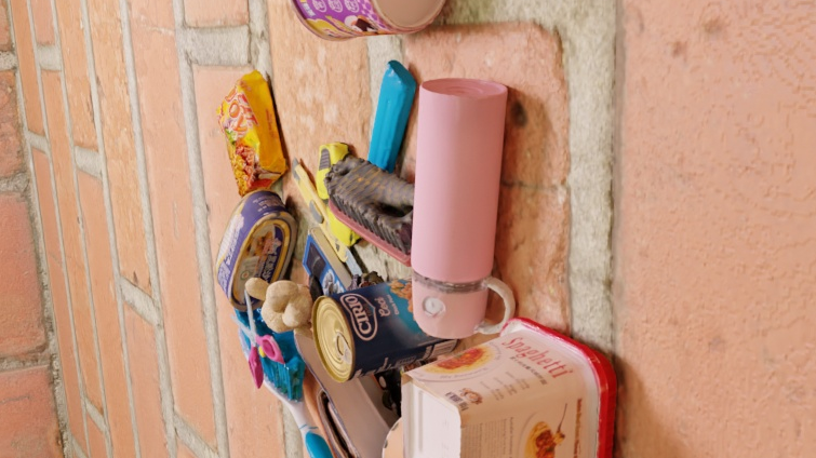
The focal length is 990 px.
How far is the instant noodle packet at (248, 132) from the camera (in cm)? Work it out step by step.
Edges: (238, 79), (269, 187)
Actual size: about 13.3 cm
Apparent size = sqrt((269 - 238)^2 + (187 - 79)^2) = 112 px
Depth = focal length * actual size / apparent size = 990 * 13.3 / 112 = 117.6 cm
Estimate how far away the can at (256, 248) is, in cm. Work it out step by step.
Edges: (275, 192), (237, 307)
Actual size: about 14.2 cm
Apparent size = sqrt((275 - 237)^2 + (307 - 192)^2) = 121 px
Depth = focal length * actual size / apparent size = 990 * 14.2 / 121 = 116.2 cm
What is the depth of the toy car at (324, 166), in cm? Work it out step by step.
Edges: (336, 142), (347, 247)
Actual size: about 10.6 cm
Apparent size = sqrt((347 - 336)^2 + (247 - 142)^2) = 106 px
Depth = focal length * actual size / apparent size = 990 * 10.6 / 106 = 99.0 cm
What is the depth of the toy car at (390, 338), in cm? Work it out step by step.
Edges: (336, 294), (400, 403)
Actual size: about 11.8 cm
Apparent size = sqrt((400 - 336)^2 + (403 - 294)^2) = 126 px
Depth = focal length * actual size / apparent size = 990 * 11.8 / 126 = 92.7 cm
